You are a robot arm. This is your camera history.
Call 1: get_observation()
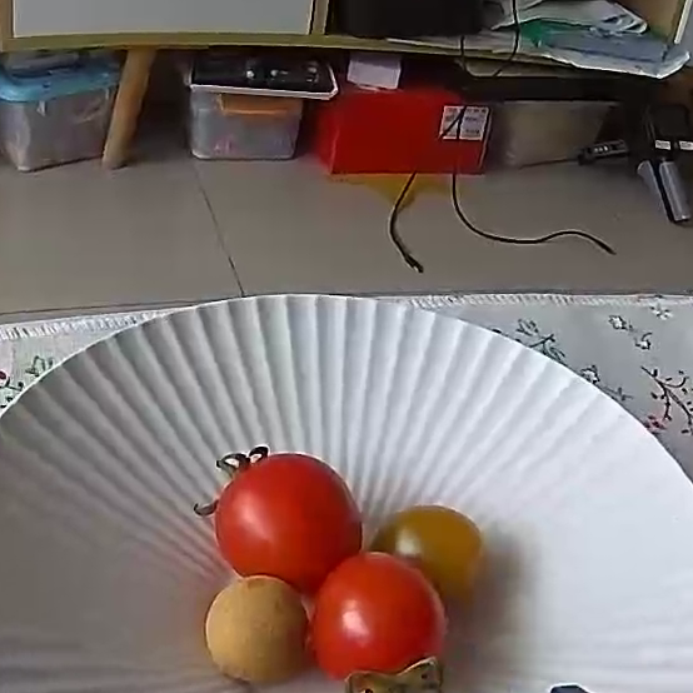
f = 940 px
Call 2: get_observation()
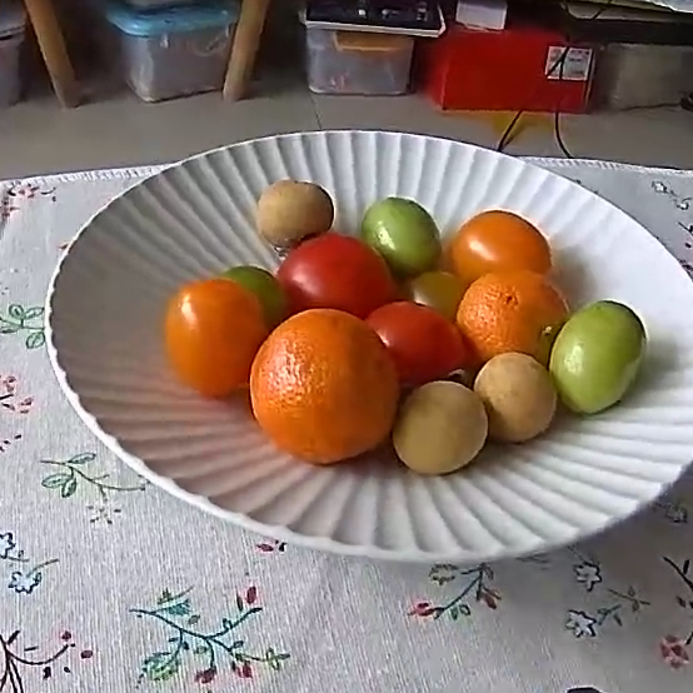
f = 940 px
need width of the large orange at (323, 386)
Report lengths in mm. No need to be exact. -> 39 millimeters
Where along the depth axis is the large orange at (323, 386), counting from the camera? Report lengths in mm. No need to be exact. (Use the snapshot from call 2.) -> 235 millimeters
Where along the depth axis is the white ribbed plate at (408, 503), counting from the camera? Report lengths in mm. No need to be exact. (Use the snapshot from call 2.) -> 237 millimeters
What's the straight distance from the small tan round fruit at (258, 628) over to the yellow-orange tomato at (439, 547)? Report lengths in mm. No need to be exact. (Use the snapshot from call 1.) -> 55 millimeters
